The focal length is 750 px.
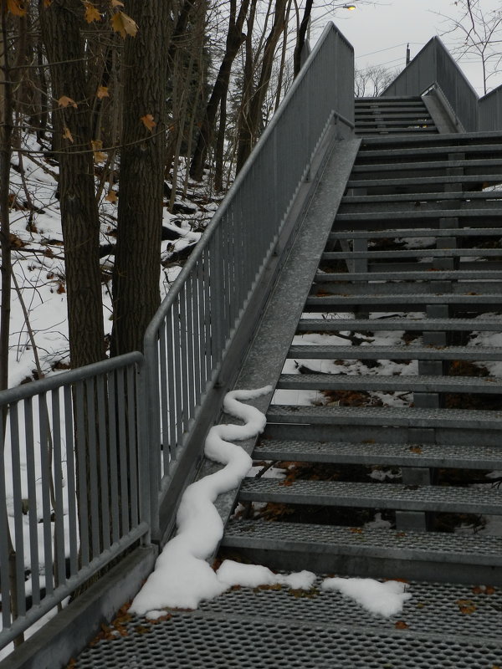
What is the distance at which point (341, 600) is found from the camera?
10.4ft

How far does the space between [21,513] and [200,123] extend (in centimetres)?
1430

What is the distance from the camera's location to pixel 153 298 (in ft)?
15.0

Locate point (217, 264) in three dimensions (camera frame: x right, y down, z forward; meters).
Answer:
(-0.19, -0.41, 4.37)

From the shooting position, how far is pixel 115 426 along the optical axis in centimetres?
310

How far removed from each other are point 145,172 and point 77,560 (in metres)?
2.44

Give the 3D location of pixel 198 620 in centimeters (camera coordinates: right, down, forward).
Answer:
(-21, 115, 303)

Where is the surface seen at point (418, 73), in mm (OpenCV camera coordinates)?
(3335, -5198, 14961)

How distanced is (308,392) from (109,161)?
3.74 m

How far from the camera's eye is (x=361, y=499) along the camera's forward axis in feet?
12.1

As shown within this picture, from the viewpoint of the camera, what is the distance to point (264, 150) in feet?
17.4

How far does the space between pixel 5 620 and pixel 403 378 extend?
2.91 meters

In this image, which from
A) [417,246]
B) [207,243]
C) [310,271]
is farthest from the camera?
[417,246]

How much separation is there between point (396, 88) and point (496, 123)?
6.74 metres

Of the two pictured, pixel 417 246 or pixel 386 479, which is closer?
pixel 386 479

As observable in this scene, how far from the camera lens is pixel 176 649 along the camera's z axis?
2.80 m

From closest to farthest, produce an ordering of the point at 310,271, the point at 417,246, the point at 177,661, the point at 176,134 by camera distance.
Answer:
the point at 177,661 < the point at 310,271 < the point at 417,246 < the point at 176,134

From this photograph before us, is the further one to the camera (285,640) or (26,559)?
(26,559)

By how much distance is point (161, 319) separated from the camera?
3.55 metres

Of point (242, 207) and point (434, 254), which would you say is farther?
point (434, 254)

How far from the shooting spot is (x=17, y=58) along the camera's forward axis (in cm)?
454

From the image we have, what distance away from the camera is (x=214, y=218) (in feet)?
14.2

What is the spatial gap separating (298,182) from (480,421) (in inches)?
118
